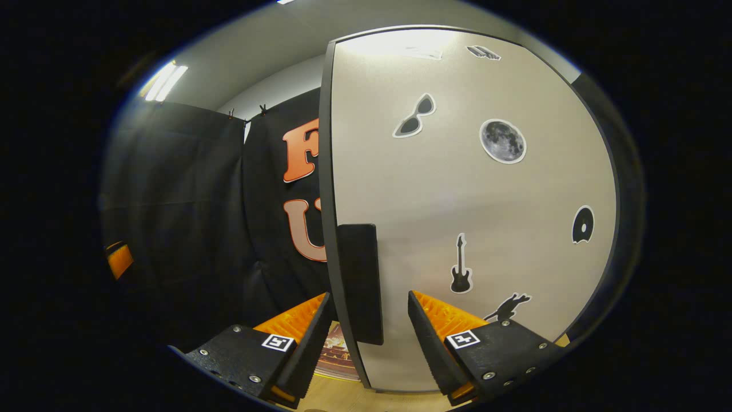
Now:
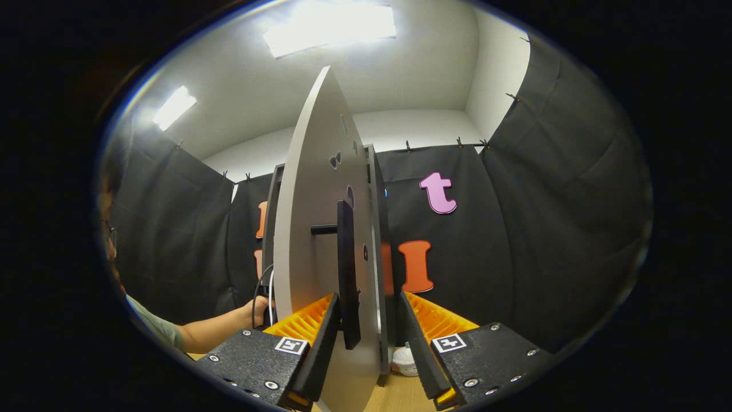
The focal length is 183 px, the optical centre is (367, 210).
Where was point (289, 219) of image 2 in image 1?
moved
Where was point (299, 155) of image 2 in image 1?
moved
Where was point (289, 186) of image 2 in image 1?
moved
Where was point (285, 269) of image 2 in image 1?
moved
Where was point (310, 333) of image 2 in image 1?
on the gripper
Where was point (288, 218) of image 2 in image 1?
moved
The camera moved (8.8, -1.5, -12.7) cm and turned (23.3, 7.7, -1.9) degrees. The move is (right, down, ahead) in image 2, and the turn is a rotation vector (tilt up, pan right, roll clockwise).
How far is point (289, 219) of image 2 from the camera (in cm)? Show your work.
Match in image 1: it moved, so can't triangulate
Depth ≈ 12.4 cm
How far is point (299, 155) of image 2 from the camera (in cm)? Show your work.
Match in image 1: it moved, so can't triangulate
Depth ≈ 14.9 cm
